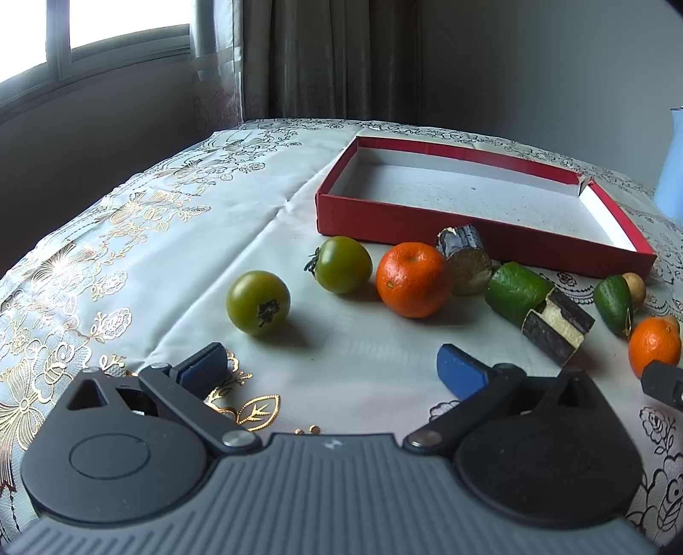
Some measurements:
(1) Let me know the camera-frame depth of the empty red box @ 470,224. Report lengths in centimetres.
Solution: 20.6
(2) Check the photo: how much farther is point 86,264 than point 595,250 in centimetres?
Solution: 3.8
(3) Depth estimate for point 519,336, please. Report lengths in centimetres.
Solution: 16.3
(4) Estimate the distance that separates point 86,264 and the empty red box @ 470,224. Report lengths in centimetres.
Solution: 31.9
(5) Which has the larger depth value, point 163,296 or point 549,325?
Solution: point 163,296
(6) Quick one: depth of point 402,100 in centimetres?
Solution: 117.7
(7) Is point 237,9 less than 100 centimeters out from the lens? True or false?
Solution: true
